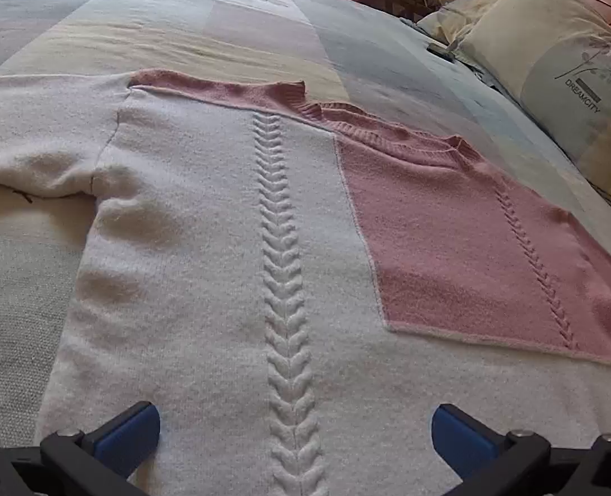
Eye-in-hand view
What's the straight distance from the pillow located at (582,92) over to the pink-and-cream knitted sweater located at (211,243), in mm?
871 millimetres
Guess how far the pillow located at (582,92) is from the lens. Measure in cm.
70.4 centimetres
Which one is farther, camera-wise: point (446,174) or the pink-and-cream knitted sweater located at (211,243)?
point (446,174)
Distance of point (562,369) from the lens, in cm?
24.8 centimetres
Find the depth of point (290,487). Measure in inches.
5.4 inches
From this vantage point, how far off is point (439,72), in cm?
78.0 centimetres
